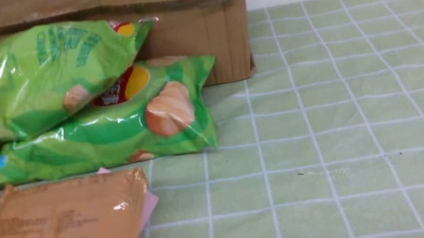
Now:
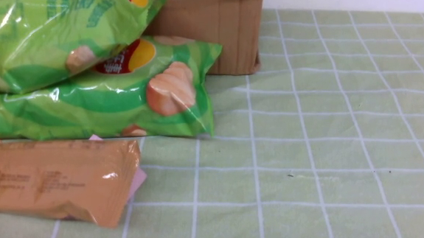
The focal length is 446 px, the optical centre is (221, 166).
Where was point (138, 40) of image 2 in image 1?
[132, 67]
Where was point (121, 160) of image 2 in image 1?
[129, 189]
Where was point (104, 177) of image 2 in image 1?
[115, 208]
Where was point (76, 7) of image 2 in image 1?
[64, 49]
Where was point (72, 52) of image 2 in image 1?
[67, 93]
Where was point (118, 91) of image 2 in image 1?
[118, 120]
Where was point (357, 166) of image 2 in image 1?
[366, 153]
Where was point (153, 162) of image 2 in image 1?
[163, 183]
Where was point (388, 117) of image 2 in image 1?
[392, 97]
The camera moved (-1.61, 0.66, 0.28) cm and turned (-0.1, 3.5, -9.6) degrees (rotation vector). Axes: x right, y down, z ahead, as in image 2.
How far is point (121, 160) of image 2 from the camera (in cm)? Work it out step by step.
Match in image 1: (129, 189)
Lens distortion: small
Without the rotation = (129, 189) rotated by (0.1, -3.5, 9.6) degrees = (98, 170)
Shift in x = 98 - 121 = -23 px
Pixels from centre = 98 - 221 = -123 px
Depth = (focal length × move right - pixels from centre × move ahead) / shift = (446 × (-1.61) - (-123) × 0.28) / (-23) = (-718.06 - (-34.44)) / (-23) = -683.62 / (-23) = 29.7 cm
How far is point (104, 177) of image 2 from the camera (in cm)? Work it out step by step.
Match in image 1: (115, 208)
Lens distortion: small
Without the rotation = (115, 208) rotated by (0.1, -3.5, 9.6) degrees = (80, 187)
Shift in x = 80 - 104 = -24 px
Pixels from centre = 80 - 221 = -141 px
Depth = (focal length × move right - pixels from centre × move ahead) / shift = (446 × (-1.61) - (-141) × 0.28) / (-24) = (-718.06 - (-39.48)) / (-24) = -678.58 / (-24) = 28.3 cm
